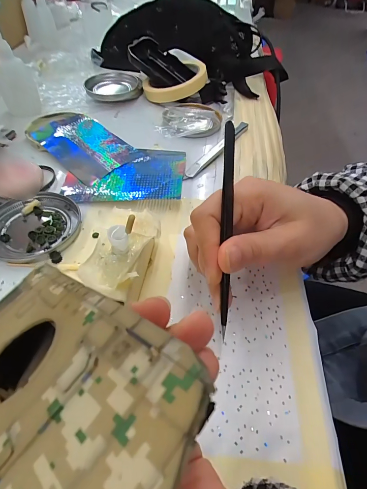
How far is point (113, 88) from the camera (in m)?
0.427
